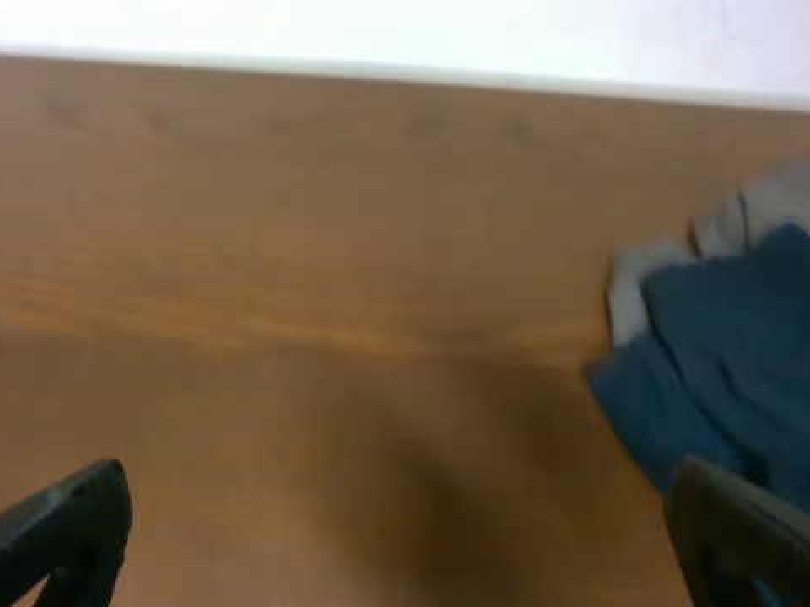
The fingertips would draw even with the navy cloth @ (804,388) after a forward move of 19.0 cm.
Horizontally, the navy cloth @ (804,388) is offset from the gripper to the right.
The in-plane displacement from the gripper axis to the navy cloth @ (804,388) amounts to 23.3 cm right and 10.2 cm down.
